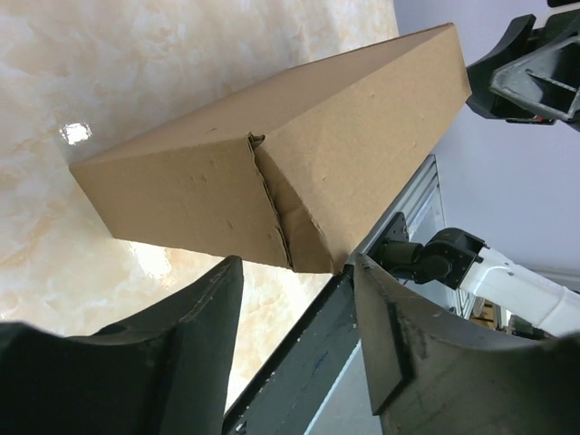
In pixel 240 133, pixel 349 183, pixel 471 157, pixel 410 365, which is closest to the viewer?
pixel 410 365

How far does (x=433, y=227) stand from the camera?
80.7 cm

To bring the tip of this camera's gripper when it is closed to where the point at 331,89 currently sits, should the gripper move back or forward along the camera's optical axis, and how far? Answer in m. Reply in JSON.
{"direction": "forward", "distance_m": 0.029}

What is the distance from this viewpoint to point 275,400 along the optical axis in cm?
41.6

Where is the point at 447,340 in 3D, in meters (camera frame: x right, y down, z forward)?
(0.027, 0.021, 0.062)

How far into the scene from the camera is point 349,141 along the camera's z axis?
16.1 cm

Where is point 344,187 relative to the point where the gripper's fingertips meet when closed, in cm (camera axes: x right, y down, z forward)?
(2.1, -3.3, 0.4)

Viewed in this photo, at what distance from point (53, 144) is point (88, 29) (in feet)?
0.28

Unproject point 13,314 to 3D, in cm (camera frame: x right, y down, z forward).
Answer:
(-17.7, 6.0, 22.0)

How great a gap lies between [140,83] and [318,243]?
0.715ft

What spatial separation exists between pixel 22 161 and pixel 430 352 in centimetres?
25.6

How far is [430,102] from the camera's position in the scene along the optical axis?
239 mm

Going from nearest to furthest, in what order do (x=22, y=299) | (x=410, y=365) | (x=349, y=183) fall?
1. (x=410, y=365)
2. (x=349, y=183)
3. (x=22, y=299)

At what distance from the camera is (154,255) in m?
0.29

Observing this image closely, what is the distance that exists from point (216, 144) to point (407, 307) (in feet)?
0.30

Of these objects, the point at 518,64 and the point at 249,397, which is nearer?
the point at 518,64

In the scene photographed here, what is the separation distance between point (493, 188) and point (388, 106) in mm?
674

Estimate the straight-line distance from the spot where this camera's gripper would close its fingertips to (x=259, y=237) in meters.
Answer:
0.02

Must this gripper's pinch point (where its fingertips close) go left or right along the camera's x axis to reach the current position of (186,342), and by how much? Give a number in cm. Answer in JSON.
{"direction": "left", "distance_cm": 2.5}

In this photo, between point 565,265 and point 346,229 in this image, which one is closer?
point 346,229

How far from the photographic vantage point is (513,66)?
283 mm

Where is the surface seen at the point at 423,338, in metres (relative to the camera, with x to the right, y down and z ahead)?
(0.024, 0.023, 0.067)

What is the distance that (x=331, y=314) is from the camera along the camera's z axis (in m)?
0.50

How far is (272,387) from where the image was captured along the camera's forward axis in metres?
0.41

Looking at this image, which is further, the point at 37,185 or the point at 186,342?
the point at 37,185

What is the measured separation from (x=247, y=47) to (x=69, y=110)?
186 millimetres

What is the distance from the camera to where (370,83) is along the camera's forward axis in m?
0.18
